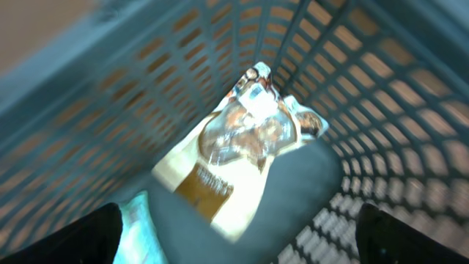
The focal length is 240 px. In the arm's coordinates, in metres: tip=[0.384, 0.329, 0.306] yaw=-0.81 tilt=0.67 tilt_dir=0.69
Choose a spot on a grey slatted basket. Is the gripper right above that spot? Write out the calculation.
Grey slatted basket: pixel (105, 102)
Going straight down, the gripper lands at: (223, 191)
Gap right in the picture ≈ -0.095 m
Gap up in the picture ≈ 0.073 m
Picture right, in the arm's axes = (cos(yaw), sin(yaw)) = (cos(-0.81), sin(-0.81)) = (0.689, -0.724)
Picture up, in the arm's axes = (-sin(yaw), cos(yaw)) = (0.724, 0.689)
Move = gap right · picture right + gap up · picture up = -0.095 · (0.689, -0.724) + 0.073 · (0.724, 0.689) = (-0.013, 0.119) m
Goal = tip + move = (0.384, 0.329) + (-0.013, 0.119) = (0.371, 0.448) m
Length of the move = √((-0.013)² + 0.119²) = 0.120 m
Lined up (within 0.02 m)? 0.120 ≥ 0.02, so no
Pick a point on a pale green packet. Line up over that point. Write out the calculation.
Pale green packet: pixel (139, 250)
Going straight down, the gripper lands at: (223, 191)
Gap right in the picture ≈ -0.111 m
Gap up in the picture ≈ -0.076 m
Picture right, in the arm's axes = (cos(yaw), sin(yaw)) = (cos(-0.81), sin(-0.81)) = (0.689, -0.724)
Picture up, in the arm's axes = (-sin(yaw), cos(yaw)) = (0.724, 0.689)
Move = gap right · picture right + gap up · picture up = -0.111 · (0.689, -0.724) + (-0.076) · (0.724, 0.689) = (-0.132, 0.028) m
Goal = tip + move = (0.384, 0.329) + (-0.132, 0.028) = (0.252, 0.357) m
Length of the move = √((-0.132)² + 0.028²) = 0.135 m
Lined up already (within 0.02 m)? 0.135 ≥ 0.02, so no
